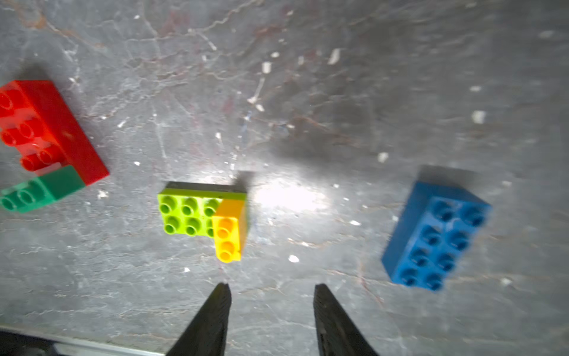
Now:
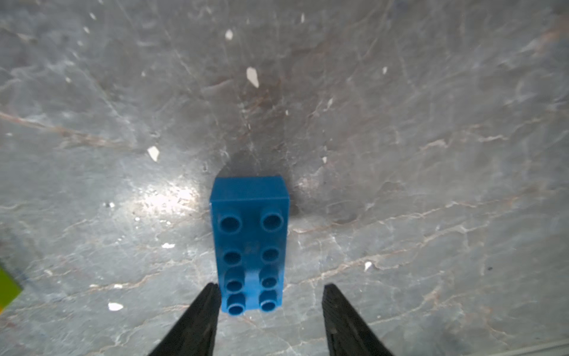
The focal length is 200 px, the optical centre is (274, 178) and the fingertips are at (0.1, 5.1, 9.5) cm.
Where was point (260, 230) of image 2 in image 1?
[465, 226]
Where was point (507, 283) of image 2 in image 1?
out of view
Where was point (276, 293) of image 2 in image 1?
[441, 279]
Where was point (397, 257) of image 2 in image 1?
[538, 282]
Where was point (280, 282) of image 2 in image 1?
[451, 270]
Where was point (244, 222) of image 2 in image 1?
[458, 218]
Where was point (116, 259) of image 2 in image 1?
[315, 224]
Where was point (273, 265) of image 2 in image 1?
[454, 255]
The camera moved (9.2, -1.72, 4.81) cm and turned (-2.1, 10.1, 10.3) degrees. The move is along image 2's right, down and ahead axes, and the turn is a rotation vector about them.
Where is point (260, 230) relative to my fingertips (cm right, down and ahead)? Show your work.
Match in image 1: (465, 226)
Lens distortion: small
Corrected for the turn = (465, 226) rotated by (2.1, -10.1, -10.3) degrees = (410, 185)
Disparity in x = 410 - 260 = 150 px
Pixels from centre = 410 - 274 = 136 px
Depth = (focal length · move right - pixels from centre · move ahead) / disparity = (200 · 9.2 - 136 · 4.81) / 150 = (1840 - 654.16) / 150 = 1185.84 / 150 = 7.9 cm
Right of the camera ≈ -0.6 cm
Down from the camera ≈ 1.9 cm
Offset = (right, down, depth) - fingertips = (-0.6, 1.9, 7.9) - (0.1, 5.1, 9.5) = (-0.7, -3.2, -1.6) cm
Between the fingers? no
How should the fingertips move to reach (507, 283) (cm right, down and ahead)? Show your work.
Match in image 1: out of view, so can't triangulate
Estimated depth ≈ 16.4 cm
Right of the camera ≈ 19.2 cm
Down from the camera ≈ 8.0 cm
Offset = (right, down, depth) - fingertips = (19.2, 8.0, 16.4) - (0.1, 5.1, 9.5) = (19.1, 2.9, 6.9) cm
Between the fingers? no
